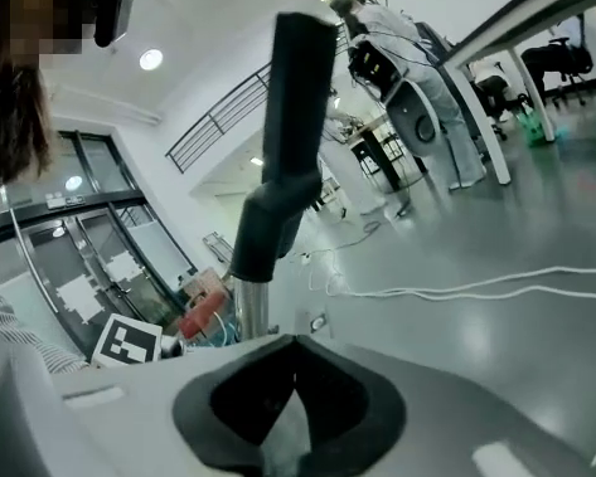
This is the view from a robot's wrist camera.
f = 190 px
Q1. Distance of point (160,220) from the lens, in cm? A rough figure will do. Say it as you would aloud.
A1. three hundred sixty centimetres

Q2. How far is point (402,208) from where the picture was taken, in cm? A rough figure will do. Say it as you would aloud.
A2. one hundred forty centimetres

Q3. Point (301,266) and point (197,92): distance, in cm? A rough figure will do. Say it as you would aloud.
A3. five hundred forty-four centimetres

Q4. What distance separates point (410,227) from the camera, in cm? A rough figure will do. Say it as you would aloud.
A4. one hundred twelve centimetres

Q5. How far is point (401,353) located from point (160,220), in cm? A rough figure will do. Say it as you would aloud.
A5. four hundred sixty centimetres

